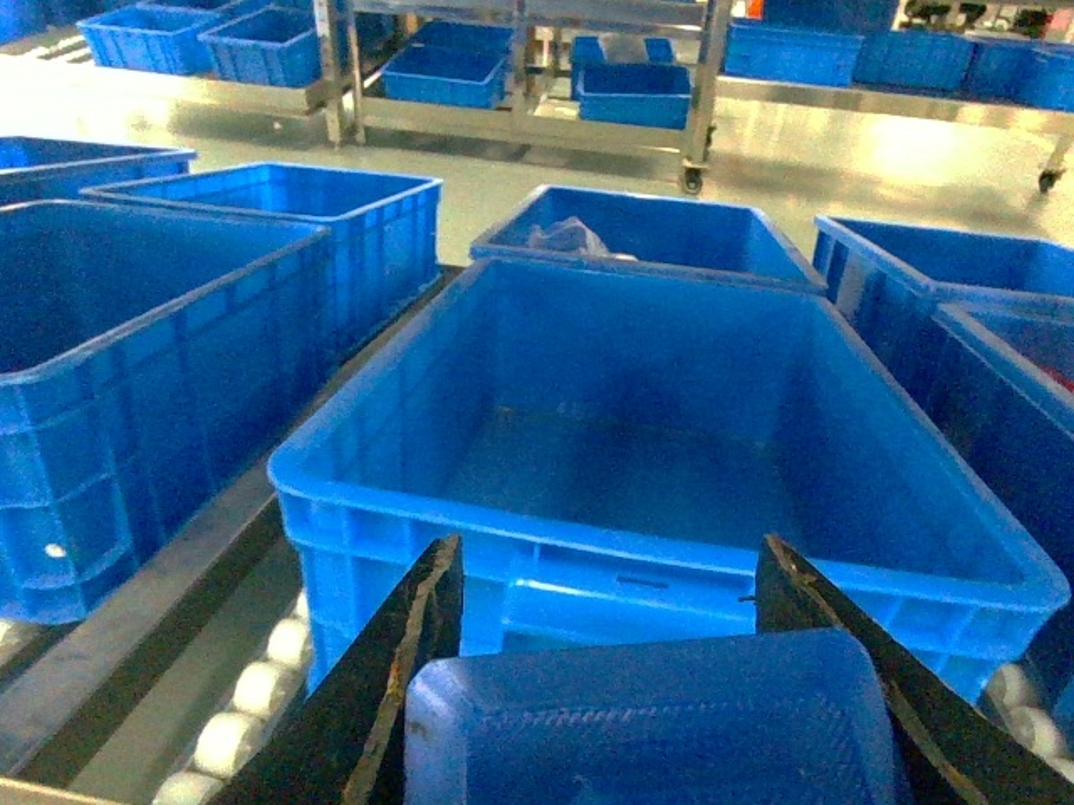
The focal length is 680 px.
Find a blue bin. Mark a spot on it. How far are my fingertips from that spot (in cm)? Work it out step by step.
Where the fingertips would meet: pixel (611, 570), depth ≈ 10.0 cm
Blue bin: pixel (354, 455), depth ≈ 35.2 cm
Forward = object depth - fingertip depth = 35.2 - 10.0 = 25.2 cm
Right of the fingertips ≈ -11.2 cm
Down from the fingertips ≈ -0.3 cm
Distance = √(forward² + right² + down²) = √(25.2² + (-11.2)² + (-0.3)²) = 27.6 cm
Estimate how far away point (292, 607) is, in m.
0.451
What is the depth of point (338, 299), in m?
0.777
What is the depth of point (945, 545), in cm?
32.3
